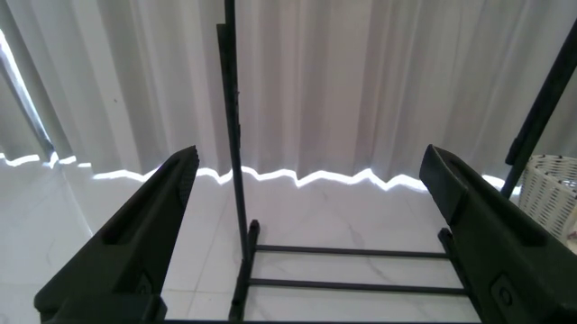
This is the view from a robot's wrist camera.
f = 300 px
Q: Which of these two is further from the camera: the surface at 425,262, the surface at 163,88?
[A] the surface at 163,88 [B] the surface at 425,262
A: A
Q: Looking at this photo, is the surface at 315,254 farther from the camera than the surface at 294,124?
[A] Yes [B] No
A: B
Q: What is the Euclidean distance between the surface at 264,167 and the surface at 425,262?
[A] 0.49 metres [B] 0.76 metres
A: B
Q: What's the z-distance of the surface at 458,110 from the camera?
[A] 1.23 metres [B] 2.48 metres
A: A
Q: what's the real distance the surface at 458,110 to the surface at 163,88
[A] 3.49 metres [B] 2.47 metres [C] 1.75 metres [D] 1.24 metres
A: D
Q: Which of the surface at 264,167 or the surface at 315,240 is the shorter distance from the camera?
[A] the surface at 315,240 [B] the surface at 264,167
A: A
